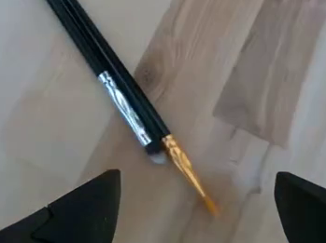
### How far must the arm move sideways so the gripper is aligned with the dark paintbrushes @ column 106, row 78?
I'd say 4 cm left.

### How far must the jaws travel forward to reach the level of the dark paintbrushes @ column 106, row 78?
Roughly 5 cm ahead of the tips.

